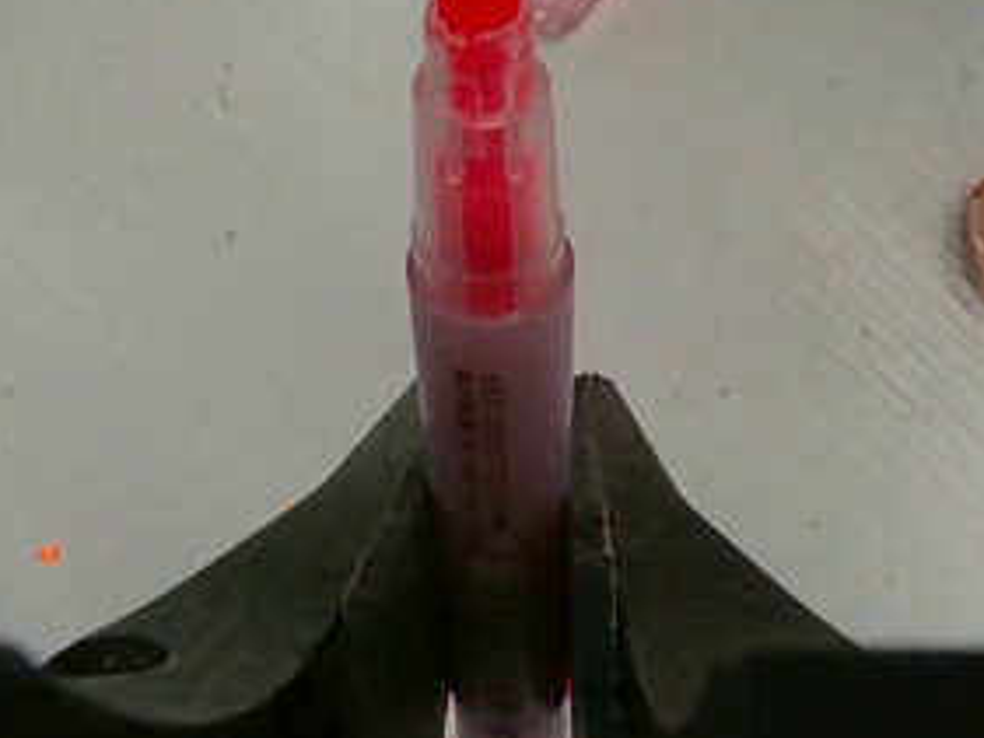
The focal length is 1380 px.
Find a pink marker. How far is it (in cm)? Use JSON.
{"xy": [492, 264], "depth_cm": 8.8}
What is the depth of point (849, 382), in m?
0.299
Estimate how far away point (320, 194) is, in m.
0.322
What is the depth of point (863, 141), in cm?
30.6
